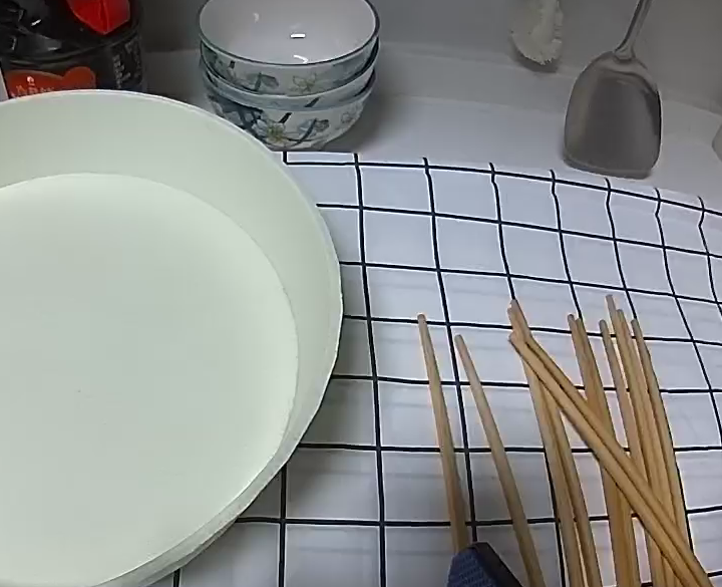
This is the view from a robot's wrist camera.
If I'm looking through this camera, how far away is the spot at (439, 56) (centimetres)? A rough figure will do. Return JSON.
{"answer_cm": 49}
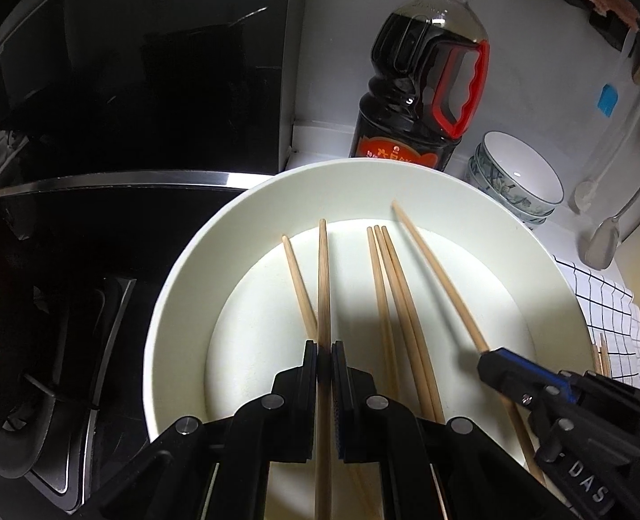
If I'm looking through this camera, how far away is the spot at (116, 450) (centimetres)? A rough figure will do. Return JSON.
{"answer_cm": 12}
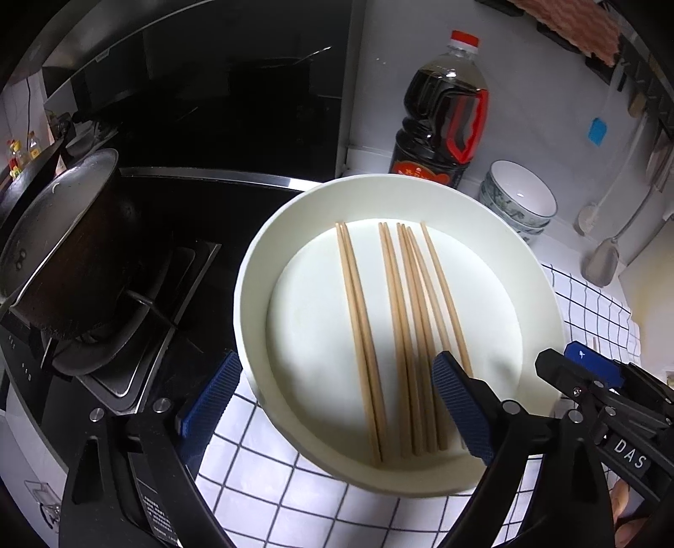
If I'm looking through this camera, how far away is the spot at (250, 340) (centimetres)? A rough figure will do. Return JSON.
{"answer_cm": 17}
